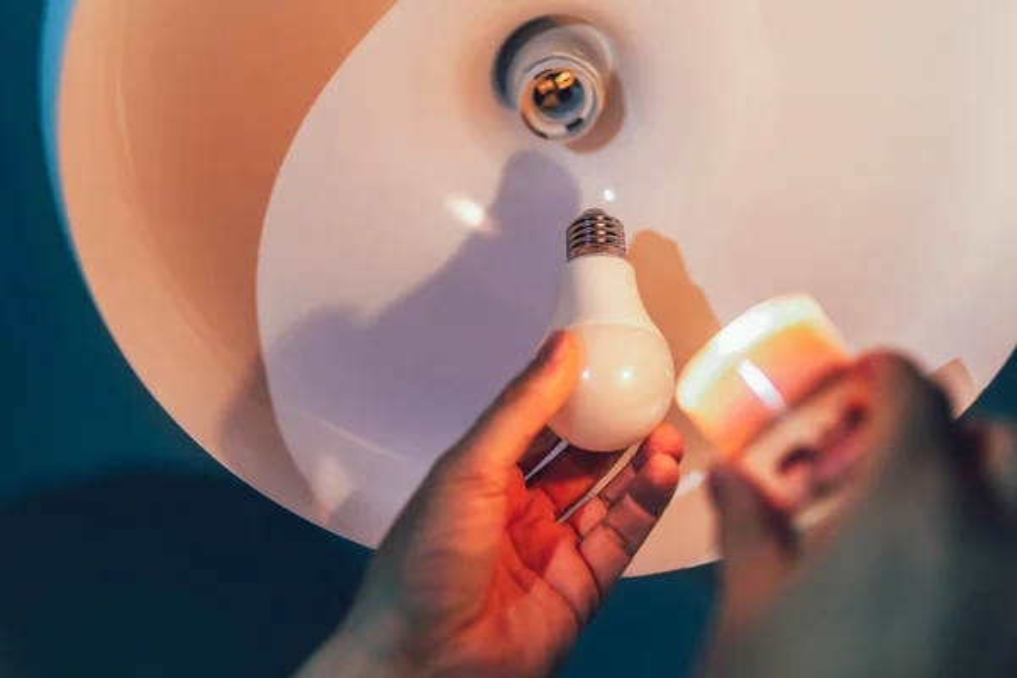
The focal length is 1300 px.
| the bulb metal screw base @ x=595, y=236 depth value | 574 millimeters |
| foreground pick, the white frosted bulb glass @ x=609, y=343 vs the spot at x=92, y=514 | the white frosted bulb glass @ x=609, y=343 |
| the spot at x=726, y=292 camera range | 607 millimeters |
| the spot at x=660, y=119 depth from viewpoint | 599 millimeters |
